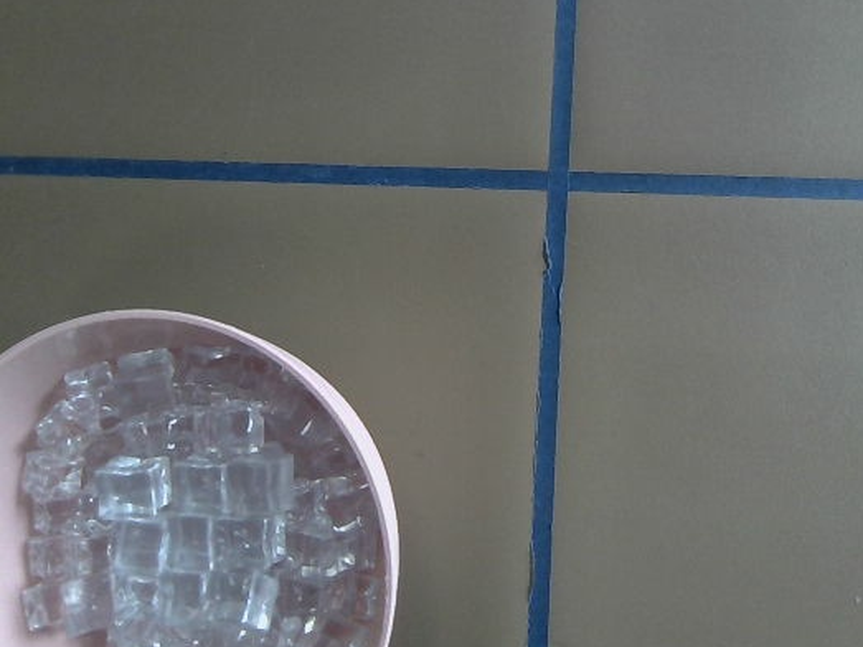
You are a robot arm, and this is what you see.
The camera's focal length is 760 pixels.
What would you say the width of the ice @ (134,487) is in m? 0.032m
